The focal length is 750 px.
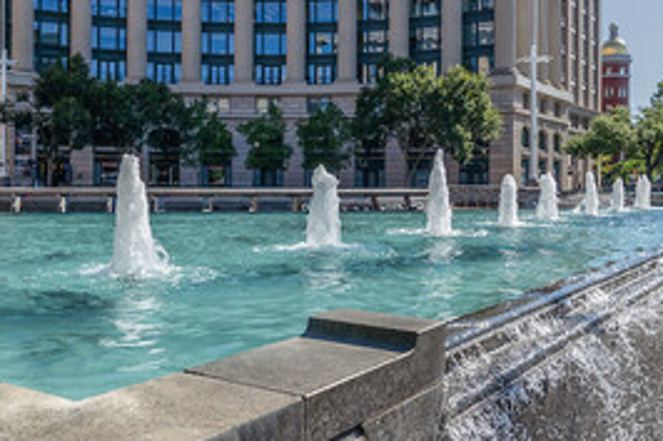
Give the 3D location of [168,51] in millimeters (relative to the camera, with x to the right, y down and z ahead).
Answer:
(-15471, -16137, 69858)

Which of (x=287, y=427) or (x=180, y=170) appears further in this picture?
(x=180, y=170)

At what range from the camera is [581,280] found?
5.99 metres

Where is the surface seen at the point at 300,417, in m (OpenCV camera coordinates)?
(-0.09, 0.57, 2.23)

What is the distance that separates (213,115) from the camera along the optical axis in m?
59.2

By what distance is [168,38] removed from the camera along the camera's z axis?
70.0 metres

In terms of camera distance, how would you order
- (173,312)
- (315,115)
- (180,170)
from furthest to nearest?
(180,170) > (315,115) > (173,312)

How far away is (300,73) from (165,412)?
6822 centimetres

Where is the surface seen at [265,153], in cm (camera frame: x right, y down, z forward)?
(-530, -548, 5932)

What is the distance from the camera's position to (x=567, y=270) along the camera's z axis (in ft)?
33.8

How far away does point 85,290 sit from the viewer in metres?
8.47

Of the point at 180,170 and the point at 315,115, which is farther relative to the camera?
the point at 180,170

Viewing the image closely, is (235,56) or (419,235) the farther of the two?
(235,56)

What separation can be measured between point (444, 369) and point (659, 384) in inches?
141

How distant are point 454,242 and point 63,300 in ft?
30.3

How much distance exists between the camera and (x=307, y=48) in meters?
70.3

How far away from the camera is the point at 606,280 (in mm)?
6015

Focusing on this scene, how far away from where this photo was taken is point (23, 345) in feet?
18.6

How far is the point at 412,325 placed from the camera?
9.79ft

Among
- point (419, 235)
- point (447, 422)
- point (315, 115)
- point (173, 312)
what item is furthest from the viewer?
point (315, 115)

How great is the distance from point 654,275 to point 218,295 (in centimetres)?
435

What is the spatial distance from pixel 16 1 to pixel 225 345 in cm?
6717

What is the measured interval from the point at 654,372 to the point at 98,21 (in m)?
69.2
